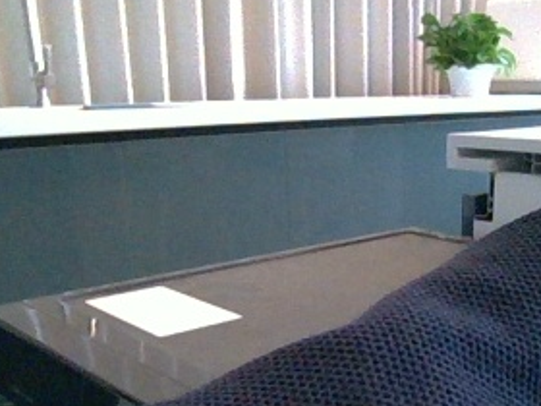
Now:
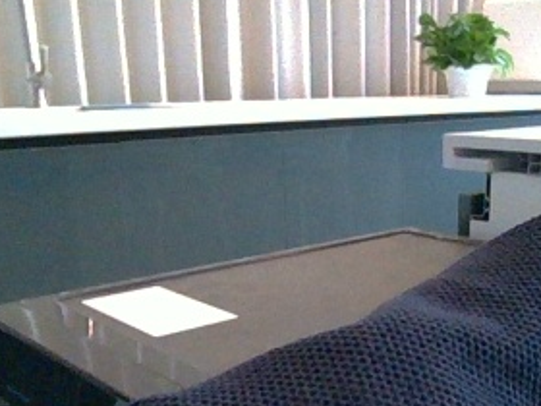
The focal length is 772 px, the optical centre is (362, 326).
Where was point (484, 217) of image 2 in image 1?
[487, 217]
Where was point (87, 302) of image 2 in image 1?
[91, 302]
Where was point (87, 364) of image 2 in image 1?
[90, 364]
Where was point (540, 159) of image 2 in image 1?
out of view
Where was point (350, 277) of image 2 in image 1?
[354, 277]
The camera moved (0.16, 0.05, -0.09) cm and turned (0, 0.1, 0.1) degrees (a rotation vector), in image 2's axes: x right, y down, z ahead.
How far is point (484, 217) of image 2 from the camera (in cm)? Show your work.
Same point in image 1: (487, 217)
Lens distortion: small
Corrected for the turn = (487, 217) rotated by (0, -0.1, -0.1) degrees = (485, 217)
Shift in x = 485 - 484 = 1 px, too small to triangulate
Estimated depth ≈ 94.5 cm
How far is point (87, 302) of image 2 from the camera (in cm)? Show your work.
Same point in image 1: (91, 302)
Lens distortion: small
Corrected for the turn = (91, 302) rotated by (0, -0.1, -0.1) degrees = (89, 302)
Shift in x = 89 - 87 = 2 px, too small to triangulate
Estimated depth ≈ 63.7 cm
